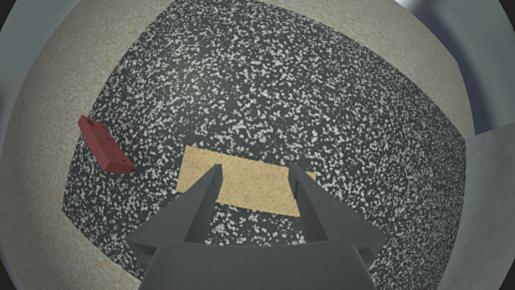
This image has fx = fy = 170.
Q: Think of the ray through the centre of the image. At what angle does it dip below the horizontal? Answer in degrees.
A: 77
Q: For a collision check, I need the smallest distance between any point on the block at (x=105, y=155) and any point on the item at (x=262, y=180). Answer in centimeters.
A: 14.6
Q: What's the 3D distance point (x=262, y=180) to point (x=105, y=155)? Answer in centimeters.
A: 30.5
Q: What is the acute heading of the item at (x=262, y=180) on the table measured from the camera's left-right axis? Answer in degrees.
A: 11
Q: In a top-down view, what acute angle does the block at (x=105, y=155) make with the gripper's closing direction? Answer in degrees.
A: 39
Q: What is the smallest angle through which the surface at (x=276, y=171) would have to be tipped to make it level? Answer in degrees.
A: 0
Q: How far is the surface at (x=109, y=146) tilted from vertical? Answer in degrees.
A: 0
